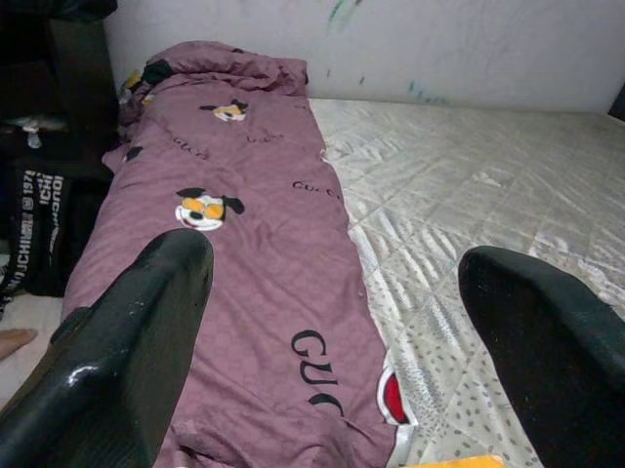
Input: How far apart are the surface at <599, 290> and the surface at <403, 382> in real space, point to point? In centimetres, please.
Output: 42.7 centimetres
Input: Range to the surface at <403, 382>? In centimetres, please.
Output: 48.5 centimetres
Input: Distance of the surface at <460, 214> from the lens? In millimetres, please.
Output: 819 millimetres
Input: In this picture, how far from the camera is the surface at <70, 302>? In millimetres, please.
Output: 520 millimetres
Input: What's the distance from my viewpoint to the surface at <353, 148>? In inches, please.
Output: 40.2 inches
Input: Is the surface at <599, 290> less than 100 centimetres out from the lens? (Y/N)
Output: Y
